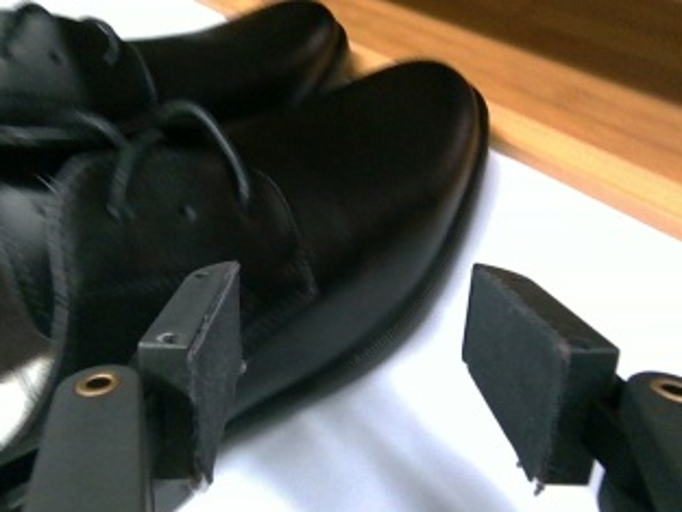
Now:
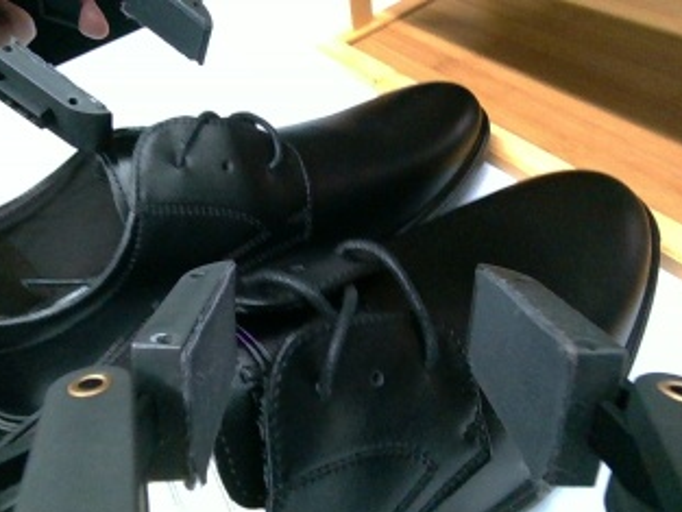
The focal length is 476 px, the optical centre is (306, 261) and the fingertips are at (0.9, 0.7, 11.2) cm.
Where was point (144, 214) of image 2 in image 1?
out of view
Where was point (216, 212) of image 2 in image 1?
[50, 105]
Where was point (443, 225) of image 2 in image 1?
[282, 110]
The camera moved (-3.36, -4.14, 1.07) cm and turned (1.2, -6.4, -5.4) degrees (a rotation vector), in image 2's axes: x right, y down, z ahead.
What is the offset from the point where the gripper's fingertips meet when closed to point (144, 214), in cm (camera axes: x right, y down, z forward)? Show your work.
In image 1: out of view, so can't triangulate
Estimated depth ≈ 15.6 cm
Right of the camera = (x − centre x) × depth / focal length = (144 − 306) × 15.6 / 476 = -5.3 cm
Down from the camera = (y − centre y) × depth / focal length = (214 − 261) × 15.6 / 476 = -1.5 cm
Offset = (right, down, depth) − fingertips = (-5.3, -1.5, 15.6) − (0.9, 0.7, 11.2) = (-6.2, -2.2, 4.4) cm
Is that point where the fingertips would close? no
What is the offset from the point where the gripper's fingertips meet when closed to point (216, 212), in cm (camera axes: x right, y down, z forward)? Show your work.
In image 1: (50, 105)
Lens distortion: small
Corrected for the turn = (50, 105) rotated by (-1.2, 6.4, 5.4) degrees = (130, 104)
Shift in y = 104 − 212 = -108 px
Pixels from centre = 104 − 261 = -157 px
Depth = (focal length × move down − pixels from centre × move ahead) / shift = (476 × (-4.14) − (-157) × 1.07) / (-108) = (-1970.64 − (-167.99)) / (-108) = -1802.65 / (-108) = 16.7 cm
Right of the camera = (x − centre x) × depth / focal length = (216 − 306) × 16.7 / 476 = -3.2 cm
Down from the camera = (y − centre y) × depth / focal length = (212 − 261) × 16.7 / 476 = -1.7 cm
Offset = (right, down, depth) − fingertips = (-3.2, -1.7, 16.7) − (0.9, 0.7, 11.2) = (-4.1, -2.4, 5.5) cm
Is that point where the fingertips would close? no
